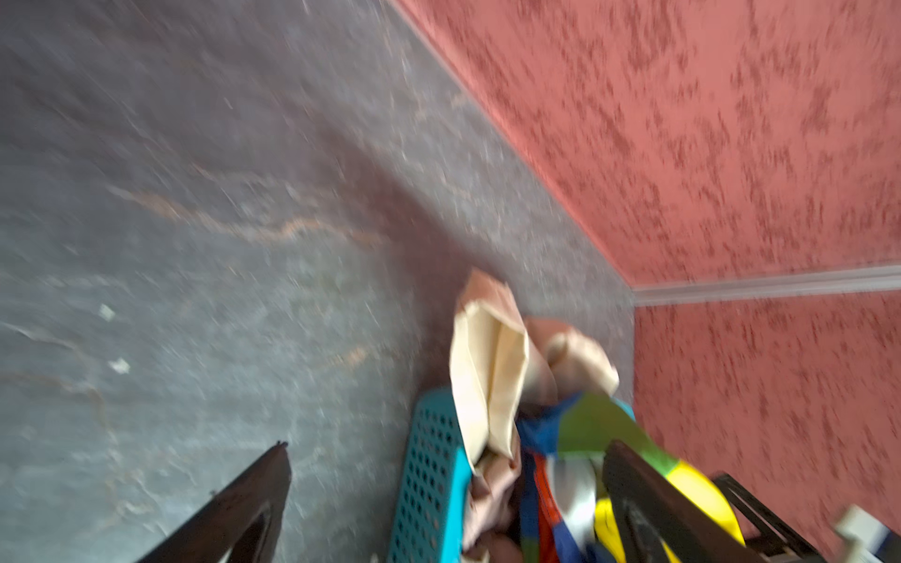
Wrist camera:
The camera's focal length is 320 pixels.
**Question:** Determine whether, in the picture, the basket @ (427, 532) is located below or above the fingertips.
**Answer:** below

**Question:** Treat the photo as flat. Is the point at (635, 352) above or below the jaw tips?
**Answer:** above

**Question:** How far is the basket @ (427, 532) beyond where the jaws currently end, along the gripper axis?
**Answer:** approximately 6.7 cm

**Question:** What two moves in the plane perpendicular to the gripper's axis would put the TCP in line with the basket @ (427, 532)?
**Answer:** left 1.3 cm and down 16.9 cm

